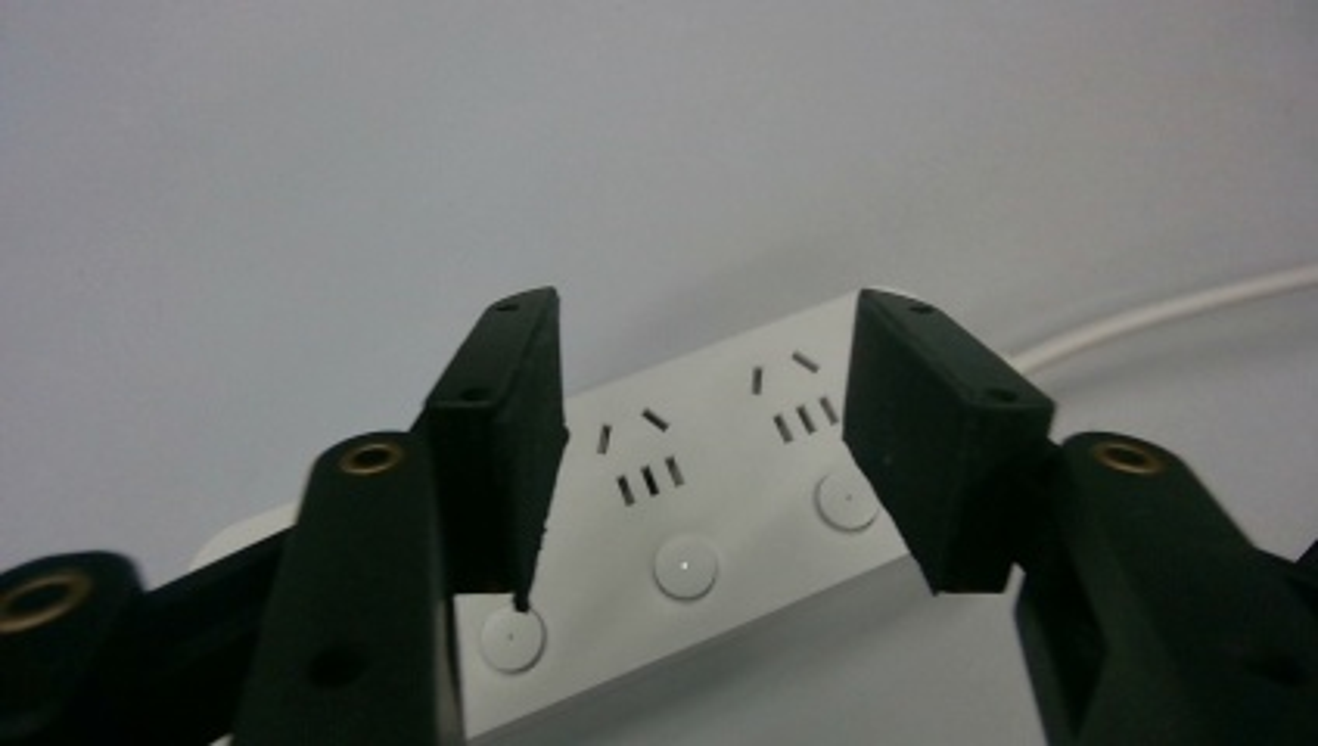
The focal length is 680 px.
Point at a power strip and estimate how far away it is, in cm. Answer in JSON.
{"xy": [716, 517], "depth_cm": 16.4}
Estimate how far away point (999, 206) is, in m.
0.234
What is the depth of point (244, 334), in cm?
22.8
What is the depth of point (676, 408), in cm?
17.5
